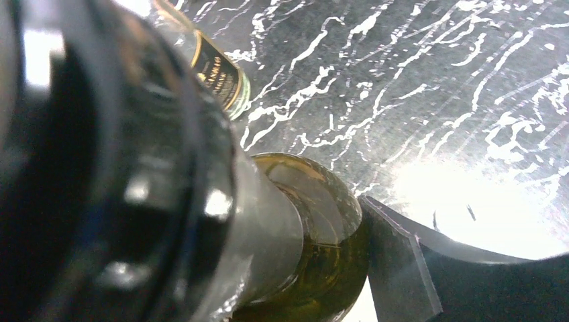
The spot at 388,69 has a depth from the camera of 12.1 inches.
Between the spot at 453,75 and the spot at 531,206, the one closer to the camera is the spot at 531,206.
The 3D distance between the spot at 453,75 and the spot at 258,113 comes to 8.5 inches.
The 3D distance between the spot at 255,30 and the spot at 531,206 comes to 14.1 inches.
